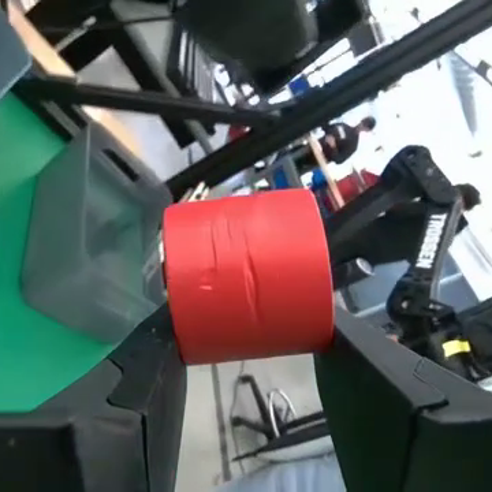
Operator: What's the minimum gripper opening that fits around the red block near (248, 275)? Tell me briefly.
Robot: The red block near (248, 275) is roughly 0.031 m across.
